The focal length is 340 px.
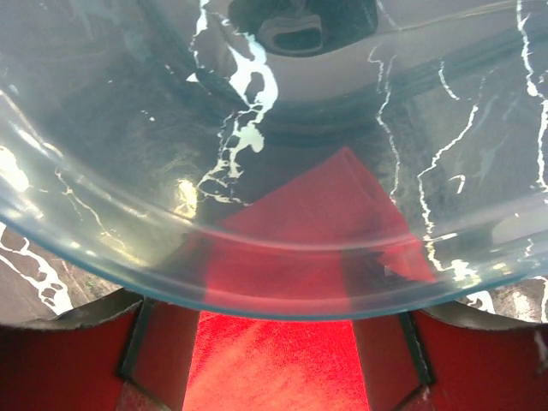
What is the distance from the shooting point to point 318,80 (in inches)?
4.78

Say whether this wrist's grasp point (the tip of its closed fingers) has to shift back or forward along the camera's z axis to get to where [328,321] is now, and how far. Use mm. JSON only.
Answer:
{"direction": "forward", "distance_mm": 19}

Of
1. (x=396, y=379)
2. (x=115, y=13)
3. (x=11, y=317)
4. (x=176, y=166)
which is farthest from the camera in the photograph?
(x=11, y=317)

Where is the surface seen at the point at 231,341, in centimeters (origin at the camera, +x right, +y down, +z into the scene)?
(-2.4, 6.9, 17.5)

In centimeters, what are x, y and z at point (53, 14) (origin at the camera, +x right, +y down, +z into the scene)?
(-7.6, -6.6, 11.2)

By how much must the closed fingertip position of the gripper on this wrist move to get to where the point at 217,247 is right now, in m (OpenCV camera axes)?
(-0.025, -0.003, 0.000)

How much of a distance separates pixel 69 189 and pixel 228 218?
0.223 ft

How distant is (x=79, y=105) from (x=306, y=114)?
8.6 centimetres

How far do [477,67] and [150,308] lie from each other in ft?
0.44

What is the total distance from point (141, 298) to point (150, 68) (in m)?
0.08

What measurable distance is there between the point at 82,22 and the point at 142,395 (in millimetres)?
119

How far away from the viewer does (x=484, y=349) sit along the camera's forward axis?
0.162 ft

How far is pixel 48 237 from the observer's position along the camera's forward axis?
0.488 feet

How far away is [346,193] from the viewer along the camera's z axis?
14.0 cm

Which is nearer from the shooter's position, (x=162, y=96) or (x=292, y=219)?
(x=162, y=96)

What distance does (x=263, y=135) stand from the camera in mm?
130

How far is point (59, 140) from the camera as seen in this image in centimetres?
13.1

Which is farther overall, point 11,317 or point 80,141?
point 11,317

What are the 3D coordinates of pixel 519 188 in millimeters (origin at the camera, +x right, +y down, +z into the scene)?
(101, -9, 139)

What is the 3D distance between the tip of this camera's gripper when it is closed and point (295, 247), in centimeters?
1.0

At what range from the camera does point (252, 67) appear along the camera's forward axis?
0.12 meters

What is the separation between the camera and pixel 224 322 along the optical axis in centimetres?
16.9

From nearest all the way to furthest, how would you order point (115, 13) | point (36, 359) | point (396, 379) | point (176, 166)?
point (36, 359) → point (396, 379) → point (115, 13) → point (176, 166)

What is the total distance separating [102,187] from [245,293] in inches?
2.99

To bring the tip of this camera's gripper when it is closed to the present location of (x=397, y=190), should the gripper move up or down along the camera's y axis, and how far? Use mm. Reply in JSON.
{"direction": "up", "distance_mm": 27}

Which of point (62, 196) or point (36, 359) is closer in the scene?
point (36, 359)

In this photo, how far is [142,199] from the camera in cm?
14.1
